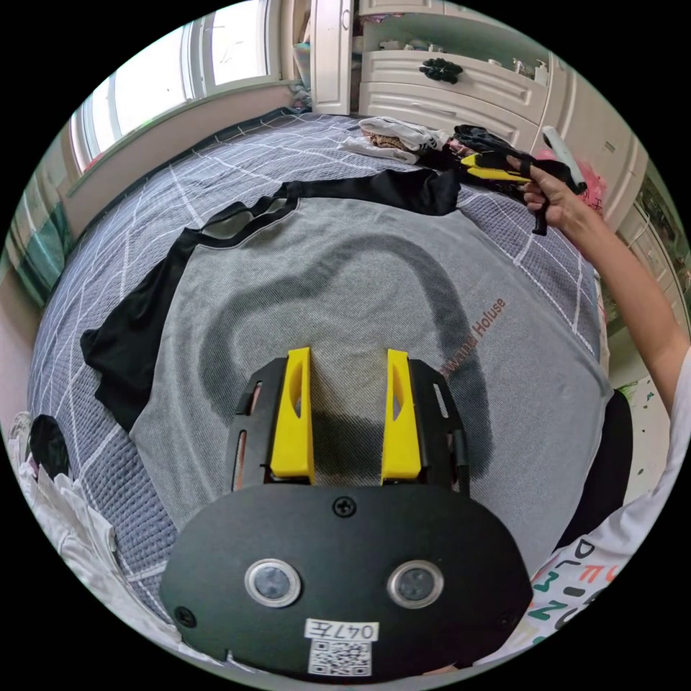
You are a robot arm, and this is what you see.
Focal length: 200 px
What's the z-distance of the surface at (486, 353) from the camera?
218 mm.
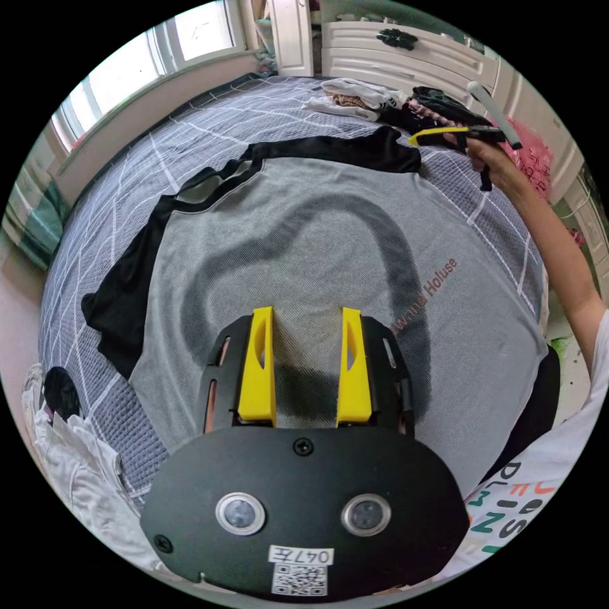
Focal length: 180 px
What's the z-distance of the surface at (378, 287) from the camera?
219 mm.
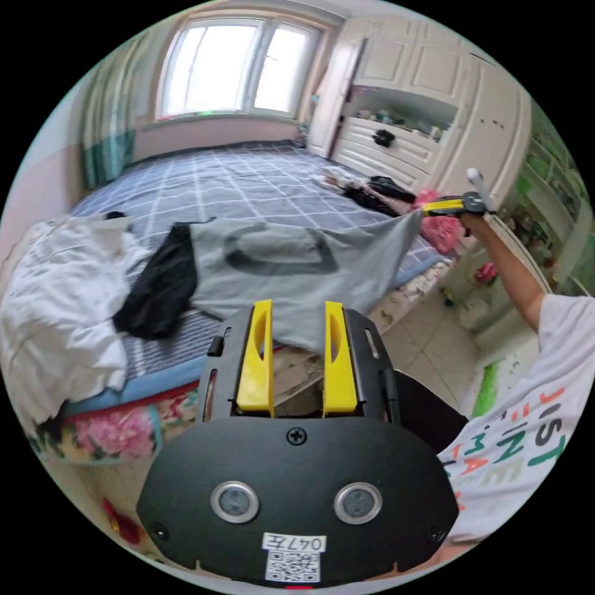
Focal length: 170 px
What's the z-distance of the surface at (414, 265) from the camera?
706 mm.
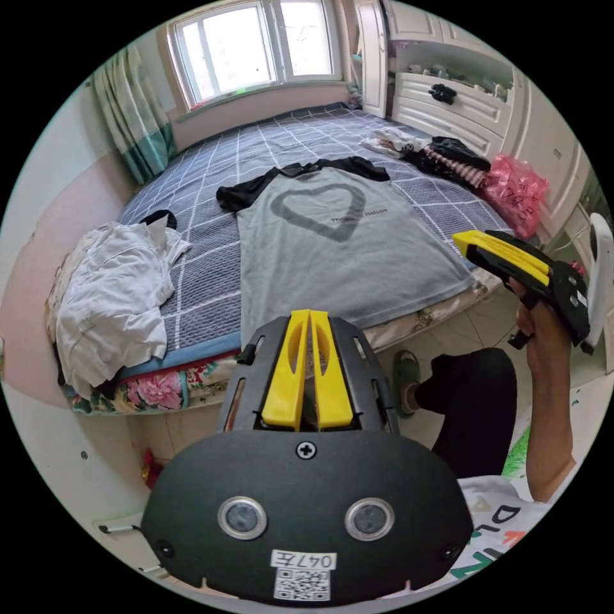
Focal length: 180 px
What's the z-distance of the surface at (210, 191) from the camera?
699 mm.
